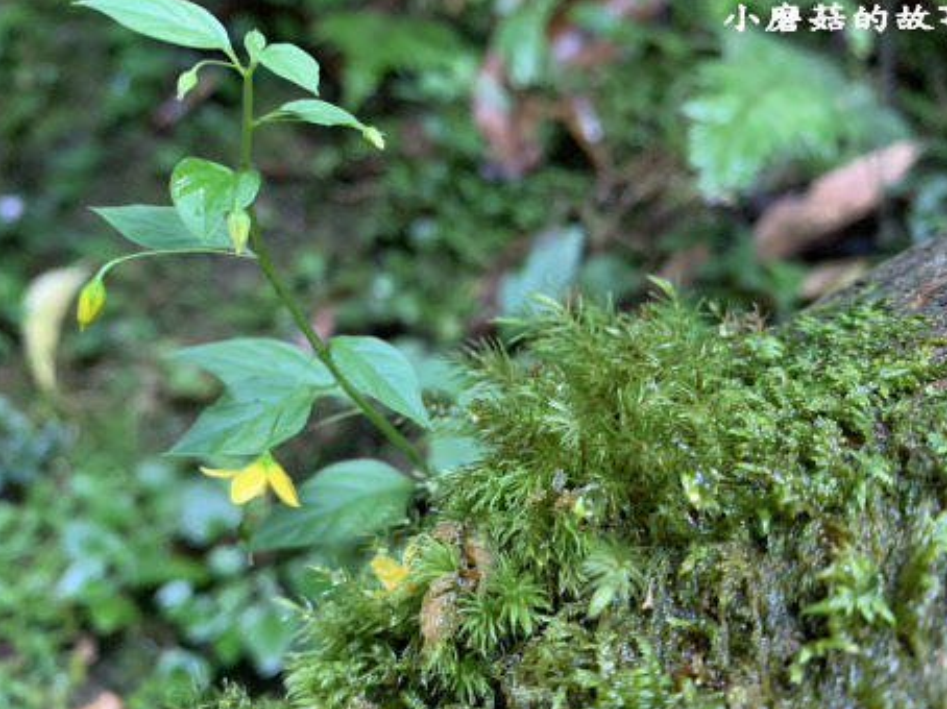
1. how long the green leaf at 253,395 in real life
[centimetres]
3.2 centimetres.
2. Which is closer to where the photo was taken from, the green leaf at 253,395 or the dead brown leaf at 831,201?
The green leaf.
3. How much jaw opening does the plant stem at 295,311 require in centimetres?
0.2 centimetres.
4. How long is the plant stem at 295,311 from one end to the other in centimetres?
7.4 centimetres.
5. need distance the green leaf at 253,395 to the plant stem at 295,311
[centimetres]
2.5 centimetres.
